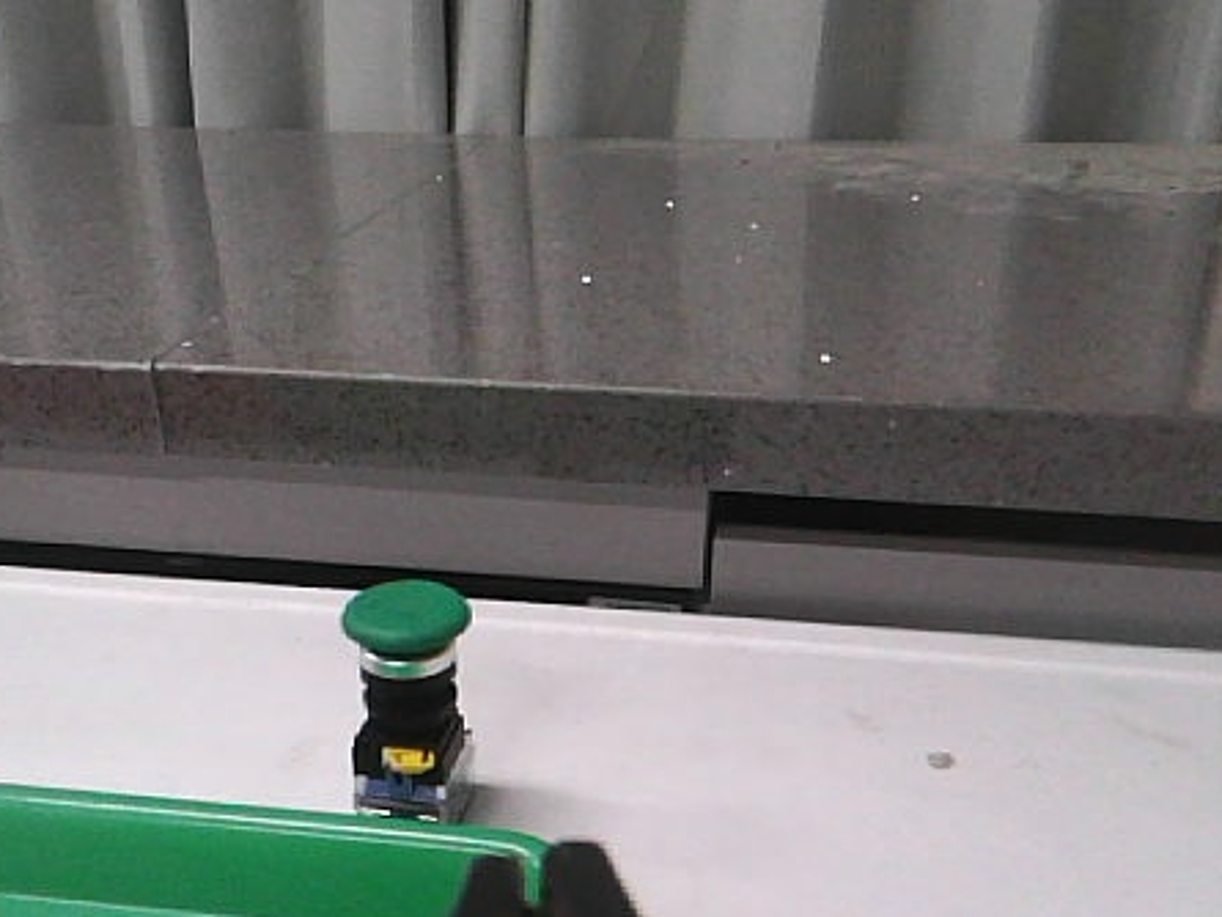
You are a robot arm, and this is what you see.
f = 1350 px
Operator: How wide should I open the fingers to get around the green button in cm? No need to be exact. Answer in JSON.
Robot: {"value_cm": 4}
